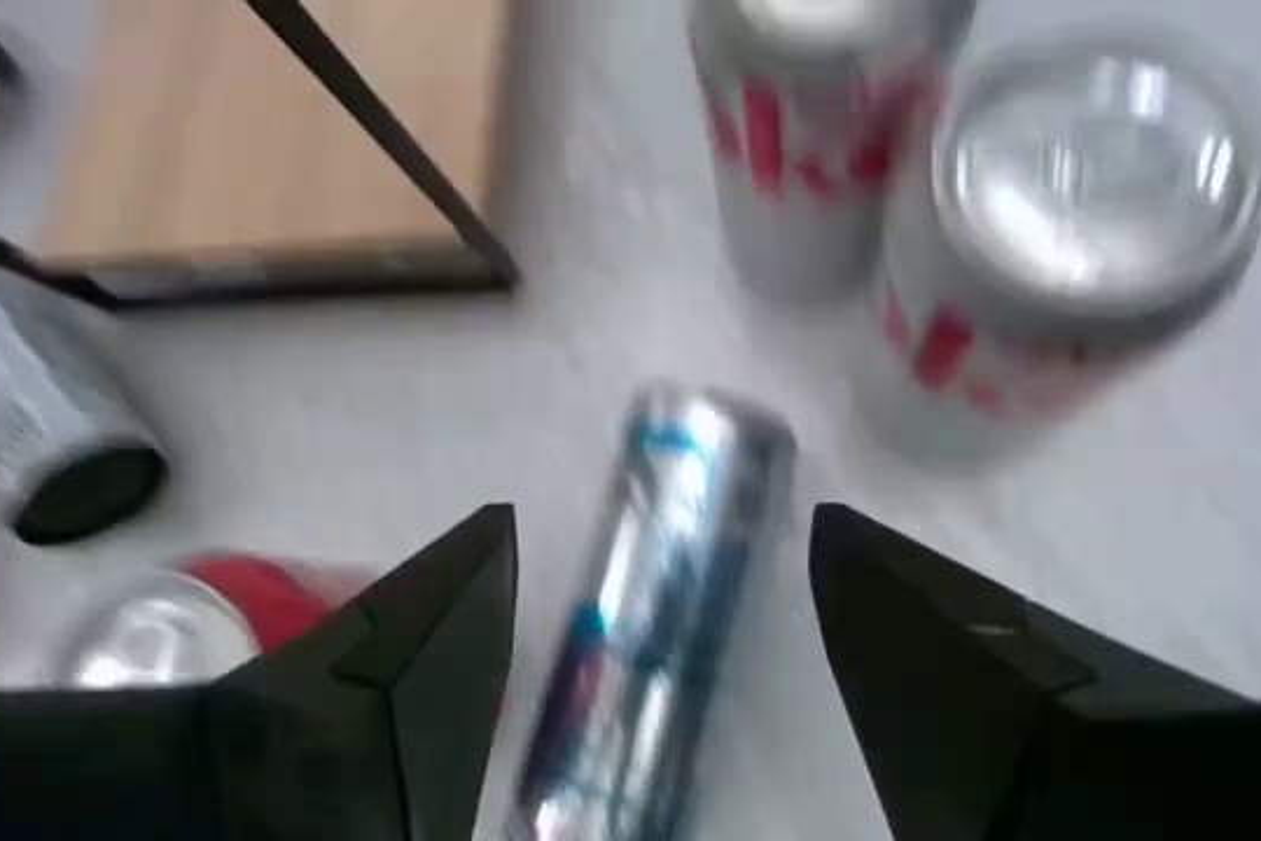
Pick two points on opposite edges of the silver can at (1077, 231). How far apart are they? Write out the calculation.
Real size ~ 6.3 cm
Opposite edges: (973, 78), (1155, 346)
Size in the image = sqrt((1155 - 973)**2 + (346 - 78)**2) = 324 px
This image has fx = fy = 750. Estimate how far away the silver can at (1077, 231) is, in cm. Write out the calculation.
Distance from the camera = focal length * real size / size in the image = 750 * 6.3 / 324 = 14.6 cm
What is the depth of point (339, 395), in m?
0.308
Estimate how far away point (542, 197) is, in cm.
30.6
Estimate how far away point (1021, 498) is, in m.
0.235
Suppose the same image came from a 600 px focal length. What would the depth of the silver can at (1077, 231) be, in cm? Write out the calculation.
Distance from the camera = focal length * real size / size in the image = 600 * 6.3 / 324 = 11.7 cm
